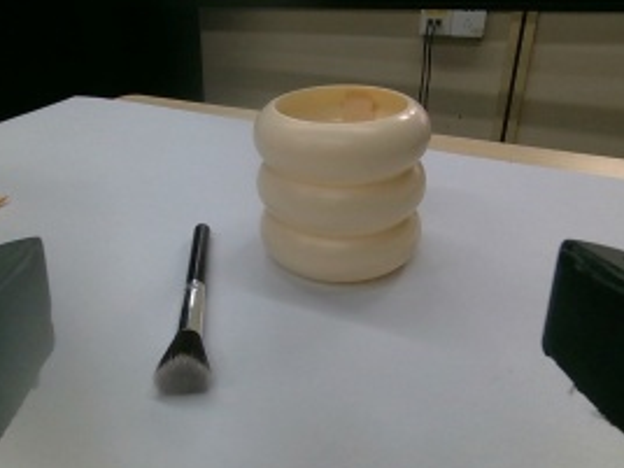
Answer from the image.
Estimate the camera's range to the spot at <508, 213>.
Approximately 38.9 centimeters.
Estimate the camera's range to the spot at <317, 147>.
Approximately 26.5 centimeters.
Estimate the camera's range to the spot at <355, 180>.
Approximately 27.1 centimeters.
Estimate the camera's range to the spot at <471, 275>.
Approximately 32.1 centimeters.
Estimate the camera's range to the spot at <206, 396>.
Approximately 23.4 centimeters.
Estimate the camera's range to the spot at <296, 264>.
Approximately 30.8 centimeters.
